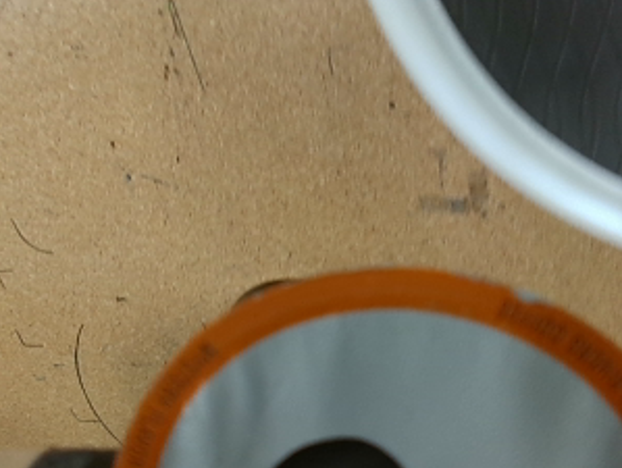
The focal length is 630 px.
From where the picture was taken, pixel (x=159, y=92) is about 41.3 centimetres away.
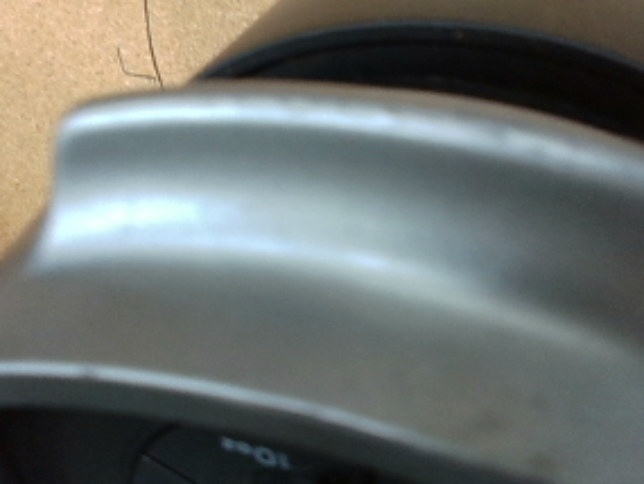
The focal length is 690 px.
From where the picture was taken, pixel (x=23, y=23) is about 44.5 centimetres away.
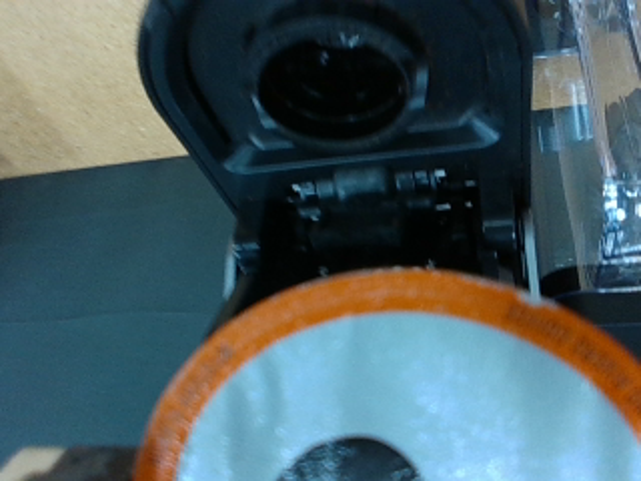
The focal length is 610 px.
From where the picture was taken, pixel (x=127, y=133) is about 65.2 centimetres away.
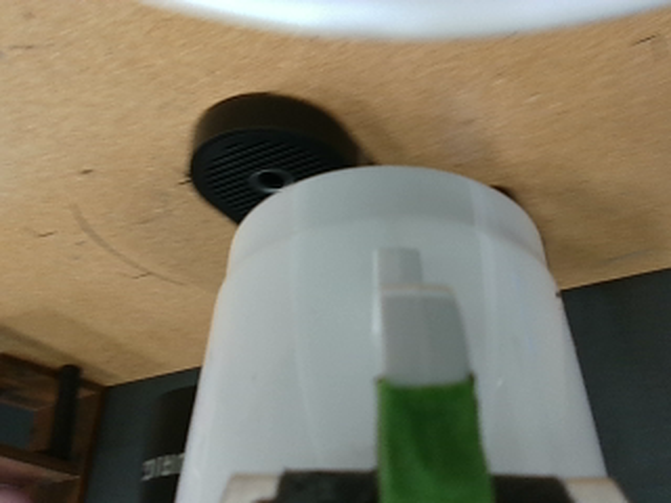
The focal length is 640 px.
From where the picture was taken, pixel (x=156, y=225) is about 56.4 centimetres away.
